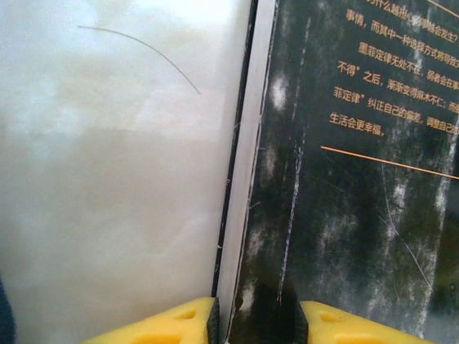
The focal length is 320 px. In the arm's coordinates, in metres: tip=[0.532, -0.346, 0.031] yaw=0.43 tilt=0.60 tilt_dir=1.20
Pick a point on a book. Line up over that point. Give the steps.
Book: pixel (367, 205)
Spot straight below the gripper: (258, 316)
Offset right in the picture ≈ 0.034 m
Offset up in the picture ≈ 0.032 m
Picture right, in the arm's axes = (cos(yaw), sin(yaw)) = (cos(0.43), sin(0.43)) = (0.909, 0.417)
Picture up, in the arm's axes = (-sin(yaw), cos(yaw)) = (-0.417, 0.909)
Move = offset right × picture right + offset up × picture up = 0.034 × (0.909, 0.417) + 0.032 × (-0.417, 0.909) = (0.018, 0.043) m
New position = tip + move = (0.532, -0.346) + (0.018, 0.043) = (0.550, -0.303) m
Length of the move = √(0.018² + 0.043²) = 0.047 m
Lined up before moving (within 0.02 m)? 0.047 ≥ 0.02, so no
